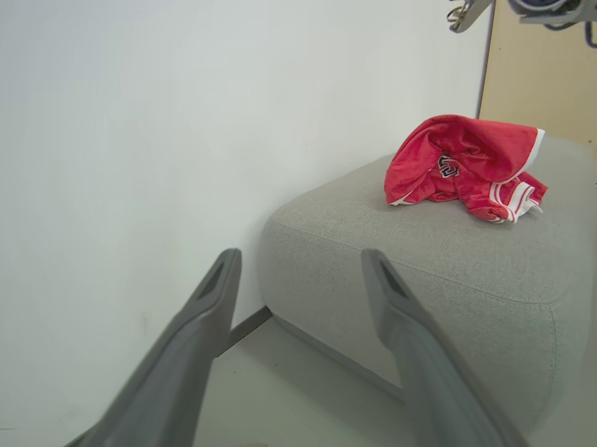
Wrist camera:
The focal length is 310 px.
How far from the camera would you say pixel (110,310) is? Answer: ~20.1 inches
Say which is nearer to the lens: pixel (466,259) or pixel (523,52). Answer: Pixel (466,259)
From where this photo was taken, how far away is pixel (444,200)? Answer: ~20.5 inches
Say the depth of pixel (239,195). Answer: ~25.0 inches
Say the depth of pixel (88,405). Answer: ~20.6 inches
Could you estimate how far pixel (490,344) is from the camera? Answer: ~14.2 inches
